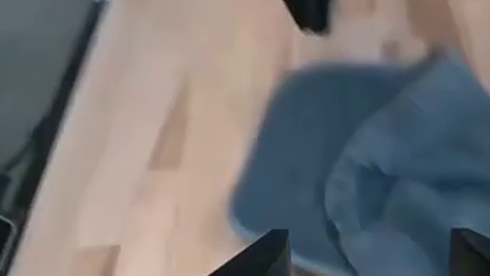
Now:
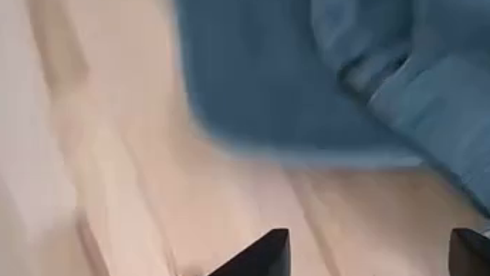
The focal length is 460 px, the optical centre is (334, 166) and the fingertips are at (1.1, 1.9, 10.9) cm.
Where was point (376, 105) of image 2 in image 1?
[344, 241]
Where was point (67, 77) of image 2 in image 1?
[164, 164]
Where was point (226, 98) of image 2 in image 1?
[254, 208]
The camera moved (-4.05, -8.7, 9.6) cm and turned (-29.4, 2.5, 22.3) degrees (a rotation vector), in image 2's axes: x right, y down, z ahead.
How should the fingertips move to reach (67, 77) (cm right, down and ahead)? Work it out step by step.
Match in image 1: (164, 164)
Lens distortion: small
With the camera's turn undone = (164, 164) rotated by (29.4, -2.5, -22.3) degrees = (86, -7)
Parallax in y = -7 - 77 = -84 px
Pixels from centre = -7 - 166 = -173 px
Depth = (focal length × move down - pixels from centre × move ahead) / parallax = (460 × (-8.7) - (-173) × 9.6) / (-84) = (-4002 - (-1660.8)) / (-84) = -2341.2 / (-84) = 27.9 cm
Right of the camera ≈ -16.4 cm
Down from the camera ≈ -5.4 cm
Offset = (right, down, depth) - fingertips = (-16.4, -5.4, 27.9) - (1.1, 1.9, 10.9) = (-17.5, -7.3, 17.0) cm
Between the fingers? no
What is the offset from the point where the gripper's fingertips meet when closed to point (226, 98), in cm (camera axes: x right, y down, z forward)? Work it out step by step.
Match in image 1: (254, 208)
Lens distortion: small
With the camera's turn undone = (254, 208) rotated by (29.4, -2.5, -22.3) degrees = (202, 1)
Parallax in y = 1 - 98 = -97 px
Pixels from centre = 1 - 166 = -165 px
Depth = (focal length × move down - pixels from centre × move ahead) / parallax = (460 × (-8.7) - (-165) × 9.6) / (-97) = (-4002 - (-1584)) / (-97) = -2418 / (-97) = 24.9 cm
Right of the camera = (x - centre x) × depth / focal length = (226 - 334) × 24.9 / 460 = -5.8 cm
Down from the camera = (y - centre y) × depth / focal length = (98 - 166) × 24.9 / 460 = -3.7 cm
Offset = (right, down, depth) - fingertips = (-5.8, -3.7, 24.9) - (1.1, 1.9, 10.9) = (-6.9, -5.6, 14.0) cm
Between the fingers? no
